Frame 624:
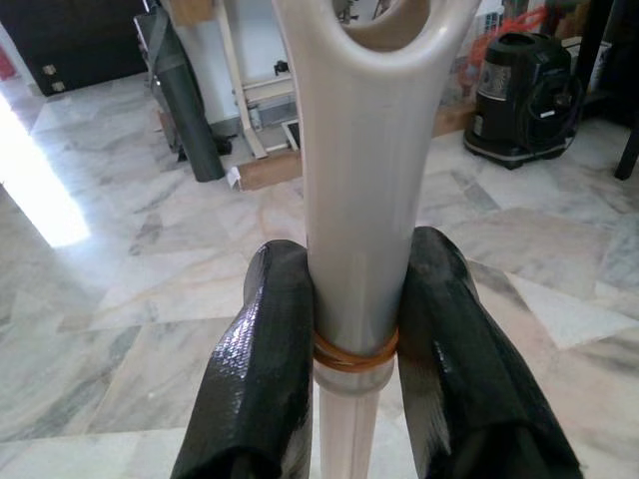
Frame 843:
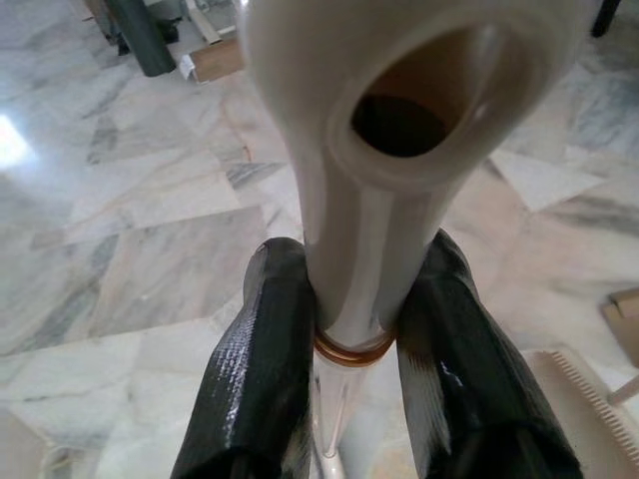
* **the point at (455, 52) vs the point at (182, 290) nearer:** the point at (455, 52)
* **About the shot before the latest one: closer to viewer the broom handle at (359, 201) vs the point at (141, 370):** the broom handle at (359, 201)
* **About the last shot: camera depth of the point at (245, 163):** 112.4 centimeters
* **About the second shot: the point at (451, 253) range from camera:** 8.5 centimeters
